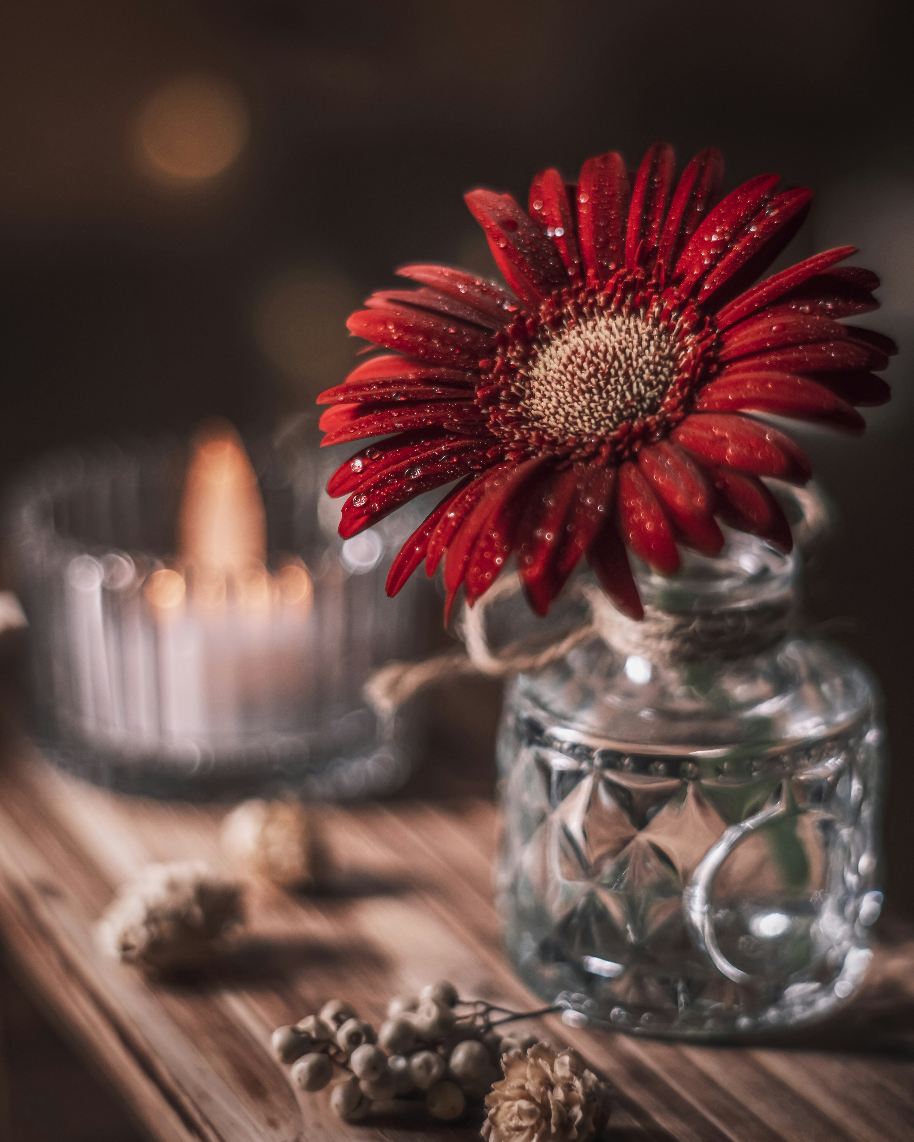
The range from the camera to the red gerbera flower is 27.2 cm.
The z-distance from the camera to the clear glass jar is 29.7 cm.
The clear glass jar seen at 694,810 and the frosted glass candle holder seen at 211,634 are 13.1 cm apart.
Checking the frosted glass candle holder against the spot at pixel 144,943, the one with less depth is the spot at pixel 144,943.
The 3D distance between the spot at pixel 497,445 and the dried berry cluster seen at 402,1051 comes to 10.8 cm.
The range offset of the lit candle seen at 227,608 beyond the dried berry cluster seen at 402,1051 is 8.6 cm.
